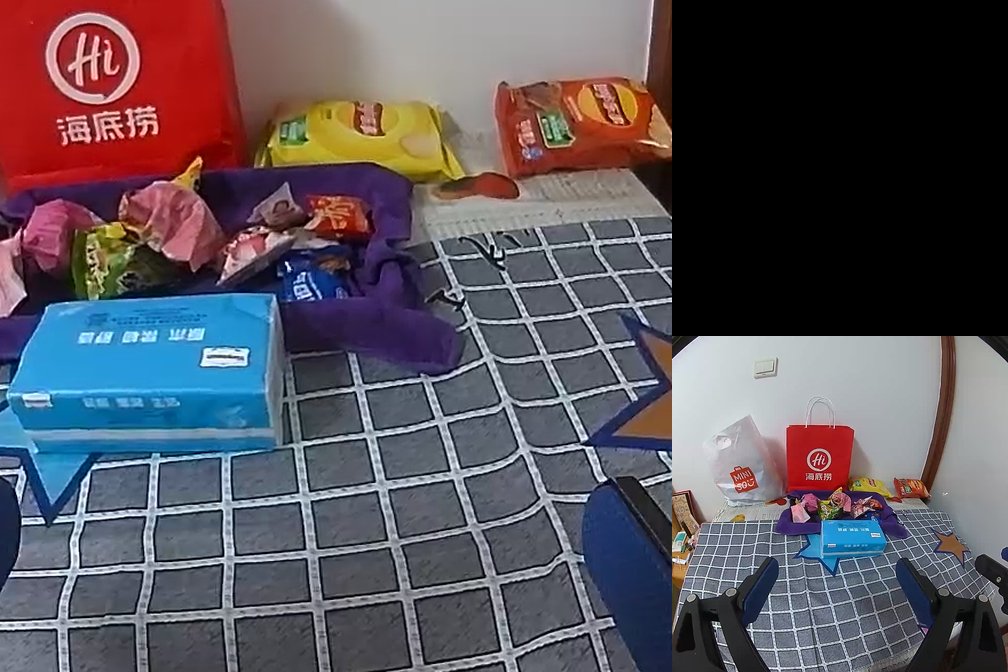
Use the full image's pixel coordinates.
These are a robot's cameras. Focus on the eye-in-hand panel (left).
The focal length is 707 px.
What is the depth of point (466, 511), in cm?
35.2
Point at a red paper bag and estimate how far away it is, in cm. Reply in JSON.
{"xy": [101, 39], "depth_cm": 55.1}
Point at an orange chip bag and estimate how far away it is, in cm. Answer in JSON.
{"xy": [586, 121], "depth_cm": 63.7}
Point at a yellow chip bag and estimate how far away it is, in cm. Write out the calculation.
Pixel: (361, 135)
Endpoints: (269, 126), (454, 147)
Size in pixels = √((454 - 269)² + (147 - 126)²) = 186 px
Real size ≈ 17.3 cm
Depth = focal length · real size / size in pixels = 707 · 17.3 / 186 = 65.8 cm
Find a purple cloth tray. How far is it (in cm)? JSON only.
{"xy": [392, 322], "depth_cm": 43.8}
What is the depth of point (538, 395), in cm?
40.8
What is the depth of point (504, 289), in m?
0.49
